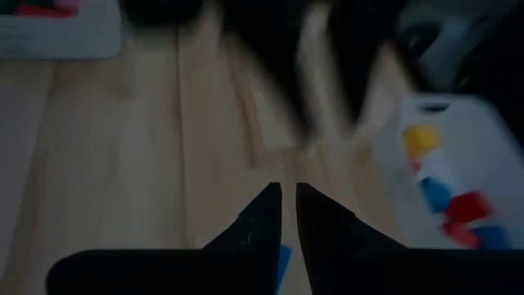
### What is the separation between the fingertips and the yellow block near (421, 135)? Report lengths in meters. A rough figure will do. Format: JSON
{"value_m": 0.32}

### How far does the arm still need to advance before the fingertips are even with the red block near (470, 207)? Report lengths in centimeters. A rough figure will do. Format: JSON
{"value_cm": 18}

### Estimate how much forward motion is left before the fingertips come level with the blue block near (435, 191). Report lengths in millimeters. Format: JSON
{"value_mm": 182}

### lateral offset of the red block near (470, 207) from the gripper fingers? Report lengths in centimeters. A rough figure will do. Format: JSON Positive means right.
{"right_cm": 24}

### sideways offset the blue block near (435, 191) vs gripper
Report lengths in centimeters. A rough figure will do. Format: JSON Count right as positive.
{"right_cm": 19}

